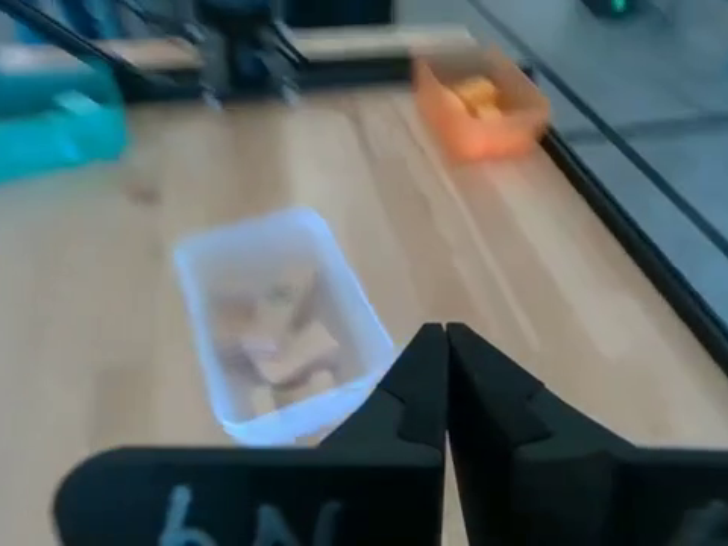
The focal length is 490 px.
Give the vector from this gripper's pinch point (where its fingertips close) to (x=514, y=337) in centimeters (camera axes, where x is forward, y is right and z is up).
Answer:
(33.0, 12.1, -4.1)

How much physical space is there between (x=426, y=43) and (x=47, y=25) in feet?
1.846

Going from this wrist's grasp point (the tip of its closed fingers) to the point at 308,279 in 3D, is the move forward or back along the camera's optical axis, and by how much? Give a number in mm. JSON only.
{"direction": "forward", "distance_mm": 338}

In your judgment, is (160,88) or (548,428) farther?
(160,88)

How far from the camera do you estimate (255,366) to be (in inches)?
15.16

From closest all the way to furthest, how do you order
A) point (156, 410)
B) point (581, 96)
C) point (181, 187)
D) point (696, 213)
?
point (156, 410) < point (181, 187) < point (696, 213) < point (581, 96)

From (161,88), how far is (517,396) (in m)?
0.740

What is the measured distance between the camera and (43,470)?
0.355m

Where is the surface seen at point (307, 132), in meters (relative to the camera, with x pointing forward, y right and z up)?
(0.659, -0.075, 0.189)

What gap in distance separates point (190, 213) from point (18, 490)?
0.970 ft

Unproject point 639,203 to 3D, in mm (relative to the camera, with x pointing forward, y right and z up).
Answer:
(2052, 1208, 303)

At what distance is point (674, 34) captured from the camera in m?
3.307

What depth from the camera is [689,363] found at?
0.421 meters

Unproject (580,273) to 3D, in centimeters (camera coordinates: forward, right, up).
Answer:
(49.5, 22.6, -0.1)

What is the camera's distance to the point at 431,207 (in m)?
0.562

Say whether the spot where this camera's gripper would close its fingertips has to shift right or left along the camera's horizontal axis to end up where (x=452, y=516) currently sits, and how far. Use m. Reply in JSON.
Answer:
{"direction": "right", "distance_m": 0.044}

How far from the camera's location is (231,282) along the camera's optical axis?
0.447 metres

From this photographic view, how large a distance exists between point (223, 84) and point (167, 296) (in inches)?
14.32

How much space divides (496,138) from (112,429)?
0.510m

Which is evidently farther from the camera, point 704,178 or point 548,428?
point 704,178

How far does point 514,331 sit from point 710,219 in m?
2.067

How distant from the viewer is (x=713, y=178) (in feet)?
7.161

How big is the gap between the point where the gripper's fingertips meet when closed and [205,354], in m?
0.327

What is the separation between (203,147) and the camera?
628 mm

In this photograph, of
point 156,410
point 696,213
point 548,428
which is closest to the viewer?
point 548,428

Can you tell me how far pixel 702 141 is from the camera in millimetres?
2391

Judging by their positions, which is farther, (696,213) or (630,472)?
(696,213)
